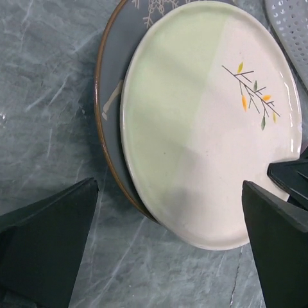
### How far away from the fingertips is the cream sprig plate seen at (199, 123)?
8.0 cm

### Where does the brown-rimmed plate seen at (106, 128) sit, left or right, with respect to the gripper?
left

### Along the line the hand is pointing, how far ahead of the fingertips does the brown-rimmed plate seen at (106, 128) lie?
2.5 cm

